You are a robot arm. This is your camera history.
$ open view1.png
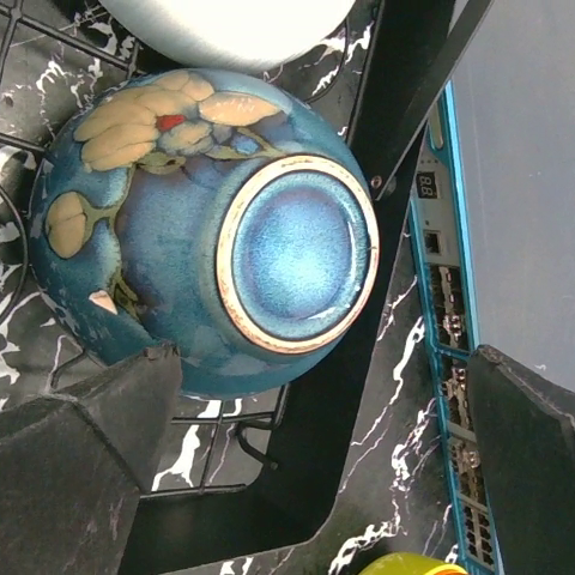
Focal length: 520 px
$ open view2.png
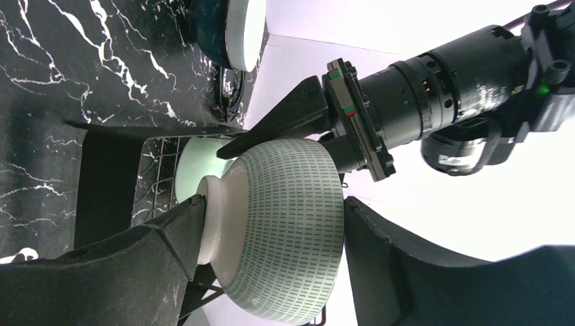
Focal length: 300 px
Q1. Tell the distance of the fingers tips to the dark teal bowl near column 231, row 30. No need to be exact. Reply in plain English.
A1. Around 0.28 m, I'd say.

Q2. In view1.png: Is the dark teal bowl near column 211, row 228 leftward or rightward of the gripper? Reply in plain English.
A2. From what I can see, left.

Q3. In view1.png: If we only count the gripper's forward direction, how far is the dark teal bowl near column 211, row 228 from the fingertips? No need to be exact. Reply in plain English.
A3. Approximately 0.02 m.

